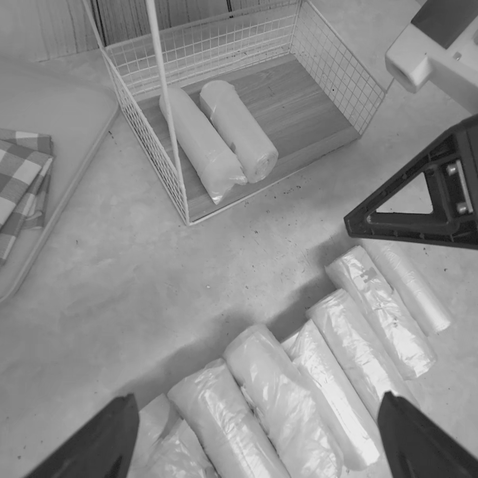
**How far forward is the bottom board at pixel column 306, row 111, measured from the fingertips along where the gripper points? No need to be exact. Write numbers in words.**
Thirty-nine centimetres.

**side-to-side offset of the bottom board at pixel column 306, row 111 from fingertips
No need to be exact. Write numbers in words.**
Right by eight centimetres.

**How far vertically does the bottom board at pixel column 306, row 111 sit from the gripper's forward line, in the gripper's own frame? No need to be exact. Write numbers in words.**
Up by eight centimetres.

